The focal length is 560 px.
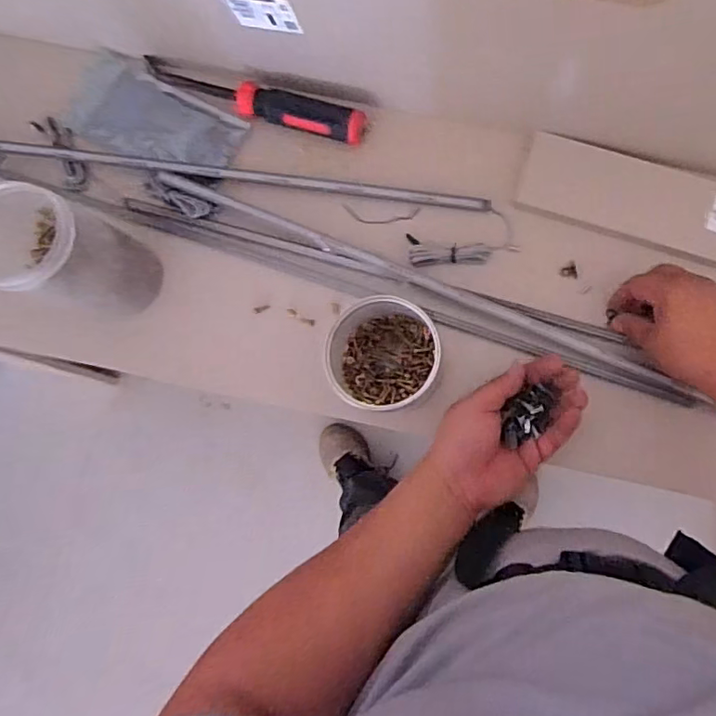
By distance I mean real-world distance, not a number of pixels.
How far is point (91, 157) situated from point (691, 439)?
0.702 m

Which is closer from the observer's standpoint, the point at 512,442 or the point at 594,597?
the point at 594,597

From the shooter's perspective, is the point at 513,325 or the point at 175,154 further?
the point at 175,154

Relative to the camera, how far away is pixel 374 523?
472mm

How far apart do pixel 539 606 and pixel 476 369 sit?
0.847 ft

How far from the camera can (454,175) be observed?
565mm

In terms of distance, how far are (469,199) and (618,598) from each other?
393 mm

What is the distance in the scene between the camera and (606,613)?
0.340 meters

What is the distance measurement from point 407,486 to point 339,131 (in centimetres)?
36.8

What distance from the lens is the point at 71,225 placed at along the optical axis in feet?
1.629

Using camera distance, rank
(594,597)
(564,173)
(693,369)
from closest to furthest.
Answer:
(594,597), (693,369), (564,173)

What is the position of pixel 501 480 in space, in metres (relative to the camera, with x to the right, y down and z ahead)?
(0.131, 0.109, 0.485)

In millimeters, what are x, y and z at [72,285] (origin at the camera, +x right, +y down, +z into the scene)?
(-237, -64, 534)

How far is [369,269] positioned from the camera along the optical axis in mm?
571

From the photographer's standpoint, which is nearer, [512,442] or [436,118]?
[512,442]

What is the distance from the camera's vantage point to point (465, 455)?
18.84 inches

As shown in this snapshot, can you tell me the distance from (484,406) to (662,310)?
179 mm

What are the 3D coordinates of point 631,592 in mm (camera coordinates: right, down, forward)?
(183, 156, 349)

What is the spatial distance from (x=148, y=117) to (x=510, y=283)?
1.435 ft

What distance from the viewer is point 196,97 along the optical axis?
635 millimetres

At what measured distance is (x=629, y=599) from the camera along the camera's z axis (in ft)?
1.132

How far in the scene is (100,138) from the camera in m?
0.676

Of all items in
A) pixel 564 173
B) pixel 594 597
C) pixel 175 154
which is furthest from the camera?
pixel 175 154
